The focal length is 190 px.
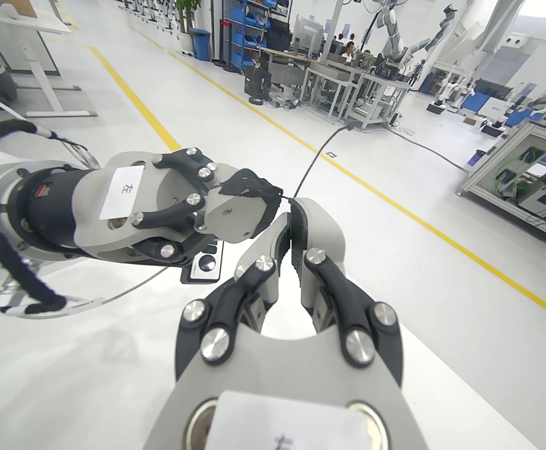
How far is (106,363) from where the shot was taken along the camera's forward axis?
0.249m

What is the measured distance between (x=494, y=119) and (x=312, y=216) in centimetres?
679.1

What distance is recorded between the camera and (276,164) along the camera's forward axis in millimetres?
2079

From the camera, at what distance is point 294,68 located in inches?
142.56

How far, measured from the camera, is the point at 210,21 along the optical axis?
160.28 inches

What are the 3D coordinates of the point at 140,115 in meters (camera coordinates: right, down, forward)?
(-1.620, -1.028, 2.062)

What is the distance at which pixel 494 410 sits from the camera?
0.317 meters

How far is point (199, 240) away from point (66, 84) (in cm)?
344.0

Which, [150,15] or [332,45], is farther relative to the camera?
[150,15]

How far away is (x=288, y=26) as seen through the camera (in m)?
3.700

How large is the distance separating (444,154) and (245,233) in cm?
444.1

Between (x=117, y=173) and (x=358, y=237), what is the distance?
162.5cm

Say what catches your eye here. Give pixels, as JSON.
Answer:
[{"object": "thin black zip tie", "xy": [316, 160]}]

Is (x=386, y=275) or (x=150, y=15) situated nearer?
(x=386, y=275)

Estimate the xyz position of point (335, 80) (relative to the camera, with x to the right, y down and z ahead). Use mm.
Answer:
(780, -2184, 3178)

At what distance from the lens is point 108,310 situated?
29.0 centimetres

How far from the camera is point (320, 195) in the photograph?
1.863 m

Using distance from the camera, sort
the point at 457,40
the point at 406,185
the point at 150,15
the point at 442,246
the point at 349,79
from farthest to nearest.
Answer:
1. the point at 150,15
2. the point at 457,40
3. the point at 349,79
4. the point at 406,185
5. the point at 442,246
